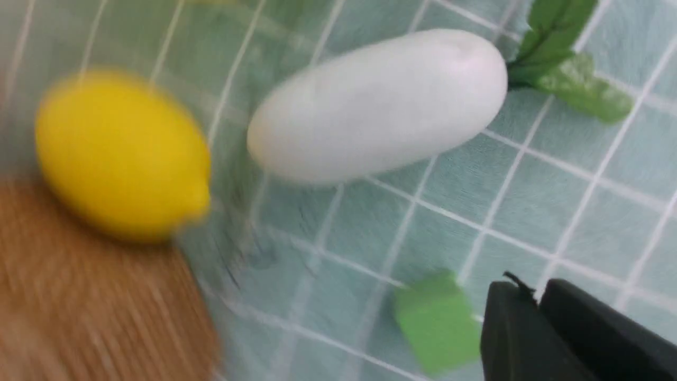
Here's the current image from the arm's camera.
Q: Say the depth of pixel (636, 165). Report lengths in millimetres. No need to be exact.
A: 248
Q: Say the depth of pixel (602, 134). Report lengths in millimetres. No need to be exact.
A: 249
Q: Say the depth of pixel (578, 139). Report lengths in millimetres. No need to be exact.
A: 251
Q: Say the depth of pixel (87, 135). Report lengths in millimetres. No need to be exact.
A: 220
Q: Say the depth of pixel (491, 130). Report lengths in millimetres. No need to be exact.
A: 256
